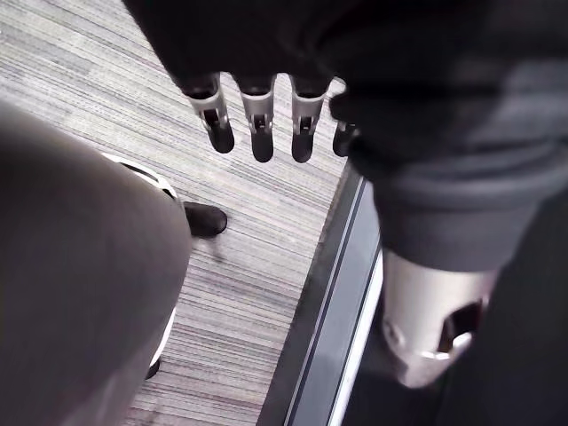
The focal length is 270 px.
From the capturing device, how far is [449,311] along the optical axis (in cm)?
7.8

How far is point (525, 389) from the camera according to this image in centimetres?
43.9

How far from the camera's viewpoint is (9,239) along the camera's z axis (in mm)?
69

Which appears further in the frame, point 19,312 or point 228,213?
point 228,213

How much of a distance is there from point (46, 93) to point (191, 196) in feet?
1.023

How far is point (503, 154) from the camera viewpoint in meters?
0.053

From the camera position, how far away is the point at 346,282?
49.5cm

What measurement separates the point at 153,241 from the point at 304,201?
19.57 inches

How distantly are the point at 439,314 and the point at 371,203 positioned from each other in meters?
0.460

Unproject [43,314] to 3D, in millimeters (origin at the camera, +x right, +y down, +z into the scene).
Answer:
(-73, 27, 78)

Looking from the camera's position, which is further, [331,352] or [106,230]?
[331,352]

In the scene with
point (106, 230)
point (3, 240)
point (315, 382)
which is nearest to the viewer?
point (3, 240)

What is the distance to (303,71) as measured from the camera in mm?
88

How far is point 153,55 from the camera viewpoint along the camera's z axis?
1.796 feet

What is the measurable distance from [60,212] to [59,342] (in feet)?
0.136

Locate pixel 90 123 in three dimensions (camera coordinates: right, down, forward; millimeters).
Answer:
(-383, -184, 510)

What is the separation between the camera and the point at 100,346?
105mm

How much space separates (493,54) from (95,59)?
0.688 meters

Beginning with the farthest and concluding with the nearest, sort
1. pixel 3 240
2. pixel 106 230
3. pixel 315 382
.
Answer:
pixel 315 382 > pixel 106 230 > pixel 3 240

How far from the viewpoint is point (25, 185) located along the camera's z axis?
0.075 metres

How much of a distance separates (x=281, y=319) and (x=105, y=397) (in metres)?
0.495

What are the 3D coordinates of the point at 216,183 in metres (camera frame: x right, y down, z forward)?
(-0.161, -0.080, 0.570)

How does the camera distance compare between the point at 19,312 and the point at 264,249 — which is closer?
the point at 19,312
